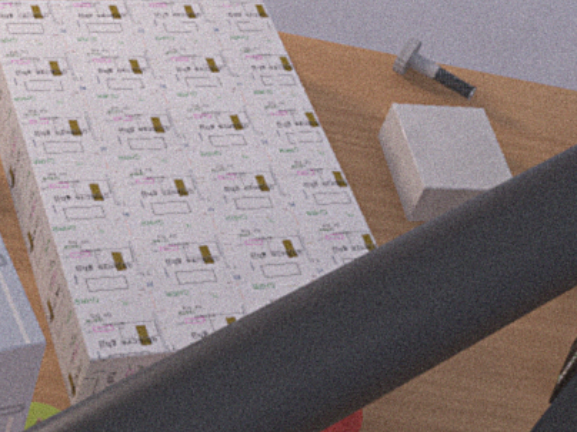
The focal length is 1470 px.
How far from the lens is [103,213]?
85.8 cm

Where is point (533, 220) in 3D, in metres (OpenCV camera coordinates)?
(0.084, 0.002, 0.508)

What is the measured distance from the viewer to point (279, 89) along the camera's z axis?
97.8cm

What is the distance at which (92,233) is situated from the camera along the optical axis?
84.5cm

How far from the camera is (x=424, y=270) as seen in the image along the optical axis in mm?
489

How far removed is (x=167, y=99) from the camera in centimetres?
94.1

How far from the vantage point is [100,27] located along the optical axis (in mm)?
970

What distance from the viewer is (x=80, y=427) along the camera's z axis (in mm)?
438

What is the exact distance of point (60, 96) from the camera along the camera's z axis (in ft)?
3.002

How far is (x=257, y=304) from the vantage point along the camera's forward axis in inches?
33.21
